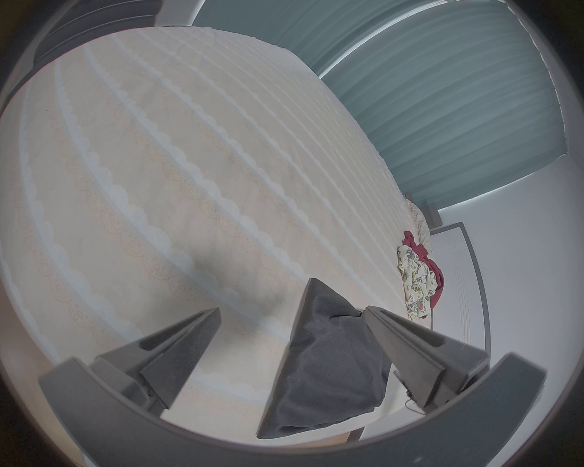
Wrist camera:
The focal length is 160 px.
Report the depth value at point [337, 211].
about 31.7 cm
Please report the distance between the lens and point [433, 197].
about 134.6 cm
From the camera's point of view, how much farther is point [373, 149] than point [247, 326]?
about 76.4 cm
